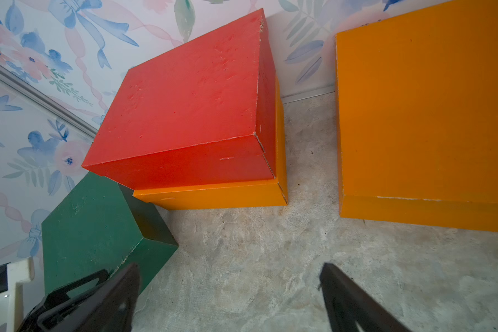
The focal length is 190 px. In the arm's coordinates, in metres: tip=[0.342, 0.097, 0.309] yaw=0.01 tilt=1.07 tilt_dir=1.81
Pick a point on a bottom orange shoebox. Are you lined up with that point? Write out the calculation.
Bottom orange shoebox: pixel (266, 192)
Going straight down, the gripper lands at: (302, 288)
Error right in the picture ≈ -0.031 m
Error up in the picture ≈ 0.139 m
Picture right, in the arm's axes = (cos(yaw), sin(yaw)) = (cos(0.01), sin(0.01)) = (1.000, 0.010)
Picture up, in the arm's axes = (-sin(yaw), cos(yaw)) = (-0.010, 1.000)
Move = error right · picture right + error up · picture up = -0.031 · (1.000, 0.010) + 0.139 · (-0.010, 1.000) = (-0.032, 0.139) m
New position = tip + move = (0.342, 0.097) + (-0.032, 0.139) = (0.310, 0.236) m
Distance to move = √((-0.032)² + 0.139²) = 0.143 m
Lined up (within 0.02 m)? 0.143 ≥ 0.02, so no
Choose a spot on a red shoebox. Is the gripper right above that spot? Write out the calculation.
Red shoebox: pixel (186, 130)
Going straight down, the gripper lands at: (302, 288)
Error right in the picture ≈ -0.099 m
Error up in the picture ≈ 0.172 m
Picture right, in the arm's axes = (cos(yaw), sin(yaw)) = (cos(0.01), sin(0.01)) = (1.000, 0.010)
Picture up, in the arm's axes = (-sin(yaw), cos(yaw)) = (-0.010, 1.000)
Move = error right · picture right + error up · picture up = -0.099 · (1.000, 0.010) + 0.172 · (-0.010, 1.000) = (-0.101, 0.171) m
New position = tip + move = (0.342, 0.097) + (-0.101, 0.171) = (0.241, 0.268) m
Distance to move = √((-0.101)² + 0.171²) = 0.199 m
Lined up (within 0.02 m)? 0.199 ≥ 0.02, so no
